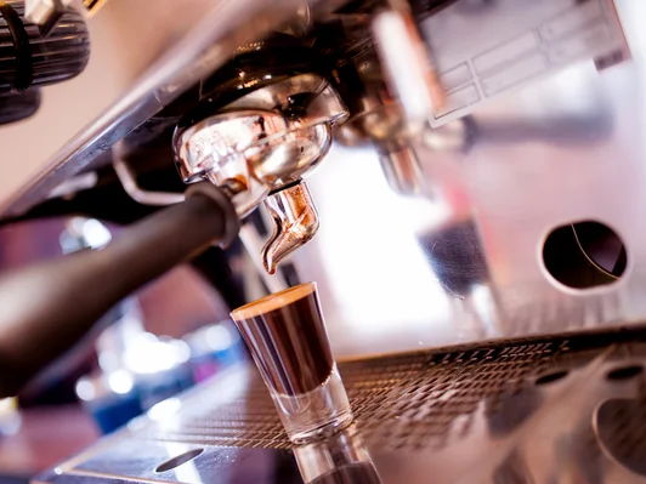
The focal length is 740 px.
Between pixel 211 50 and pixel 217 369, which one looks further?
pixel 217 369

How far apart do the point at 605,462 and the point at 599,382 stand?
0.10 m

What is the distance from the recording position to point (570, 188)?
1.64ft

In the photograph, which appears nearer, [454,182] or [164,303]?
[454,182]

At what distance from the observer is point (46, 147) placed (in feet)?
1.91

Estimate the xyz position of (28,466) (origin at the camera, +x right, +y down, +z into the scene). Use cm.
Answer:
(-50, 38, 126)

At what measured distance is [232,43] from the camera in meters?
0.38

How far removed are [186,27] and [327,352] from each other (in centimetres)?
25

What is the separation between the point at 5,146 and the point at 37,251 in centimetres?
138

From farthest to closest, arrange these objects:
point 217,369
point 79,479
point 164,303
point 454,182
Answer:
point 164,303
point 217,369
point 79,479
point 454,182

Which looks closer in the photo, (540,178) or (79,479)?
(540,178)

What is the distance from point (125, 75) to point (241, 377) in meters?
0.46

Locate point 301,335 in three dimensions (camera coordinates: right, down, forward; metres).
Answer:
(-0.02, 0.07, 0.52)

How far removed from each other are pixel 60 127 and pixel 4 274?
0.72 ft

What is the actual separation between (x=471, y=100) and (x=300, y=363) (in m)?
0.22

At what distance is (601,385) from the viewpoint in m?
0.46

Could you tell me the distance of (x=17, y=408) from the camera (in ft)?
6.29

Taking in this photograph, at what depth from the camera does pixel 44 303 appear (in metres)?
0.35

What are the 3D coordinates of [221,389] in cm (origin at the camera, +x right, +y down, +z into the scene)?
(-11, 16, 82)

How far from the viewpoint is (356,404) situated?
1.93 ft

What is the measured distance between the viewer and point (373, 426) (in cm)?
53

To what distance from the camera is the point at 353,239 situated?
0.66m

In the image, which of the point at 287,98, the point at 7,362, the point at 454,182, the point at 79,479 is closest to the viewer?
the point at 7,362
